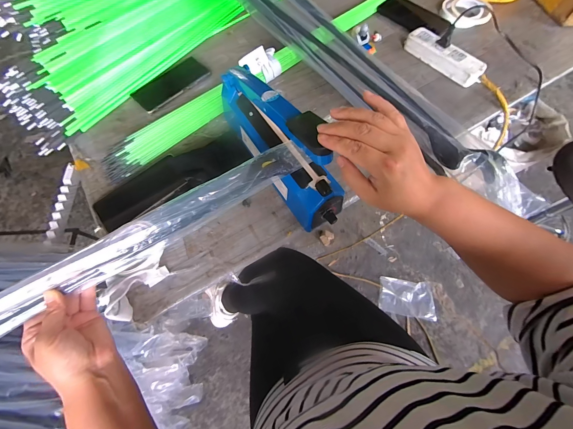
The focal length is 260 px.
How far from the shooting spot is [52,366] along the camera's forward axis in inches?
10.28

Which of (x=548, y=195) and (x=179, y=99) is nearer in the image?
(x=179, y=99)

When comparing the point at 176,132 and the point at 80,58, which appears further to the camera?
the point at 80,58

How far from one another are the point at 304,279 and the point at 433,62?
538 mm

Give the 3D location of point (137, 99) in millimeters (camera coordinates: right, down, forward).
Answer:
(-307, -237, 540)

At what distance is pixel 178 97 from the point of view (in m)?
0.547

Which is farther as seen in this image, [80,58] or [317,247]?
[317,247]

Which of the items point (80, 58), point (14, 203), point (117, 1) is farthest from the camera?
point (14, 203)

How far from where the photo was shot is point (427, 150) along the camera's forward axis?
46.9 centimetres

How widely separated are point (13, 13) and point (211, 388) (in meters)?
1.277

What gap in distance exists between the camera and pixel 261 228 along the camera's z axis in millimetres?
432

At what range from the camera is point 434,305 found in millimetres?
1053

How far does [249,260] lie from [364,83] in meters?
0.398

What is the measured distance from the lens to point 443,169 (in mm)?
458

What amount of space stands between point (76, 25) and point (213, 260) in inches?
26.98

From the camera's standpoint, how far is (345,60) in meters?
0.537

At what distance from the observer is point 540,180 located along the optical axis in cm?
111.5

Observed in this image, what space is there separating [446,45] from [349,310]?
1.912 ft

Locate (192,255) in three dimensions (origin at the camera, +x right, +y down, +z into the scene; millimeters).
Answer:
(-149, 65, 415)

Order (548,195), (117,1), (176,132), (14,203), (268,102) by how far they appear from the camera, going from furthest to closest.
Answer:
(14,203) → (548,195) → (117,1) → (176,132) → (268,102)

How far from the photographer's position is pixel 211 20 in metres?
0.615

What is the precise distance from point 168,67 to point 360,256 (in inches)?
38.53

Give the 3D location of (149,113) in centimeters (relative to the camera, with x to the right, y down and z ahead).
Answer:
(-27.4, -20.2, 52.5)
